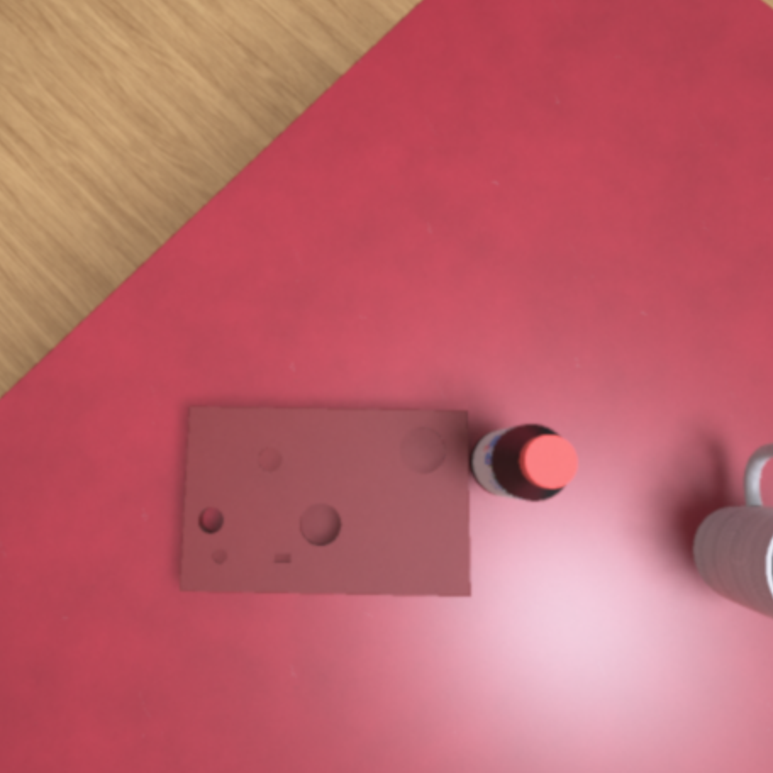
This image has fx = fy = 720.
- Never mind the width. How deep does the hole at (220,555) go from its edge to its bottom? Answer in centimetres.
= 0.4
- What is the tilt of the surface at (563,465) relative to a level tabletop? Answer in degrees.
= 0
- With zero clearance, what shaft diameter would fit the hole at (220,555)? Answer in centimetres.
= 1.0
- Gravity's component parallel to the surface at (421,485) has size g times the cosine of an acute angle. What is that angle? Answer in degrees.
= 90
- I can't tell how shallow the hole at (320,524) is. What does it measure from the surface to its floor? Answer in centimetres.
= 1.2
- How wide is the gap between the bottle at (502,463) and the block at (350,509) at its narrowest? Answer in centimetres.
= 0.4
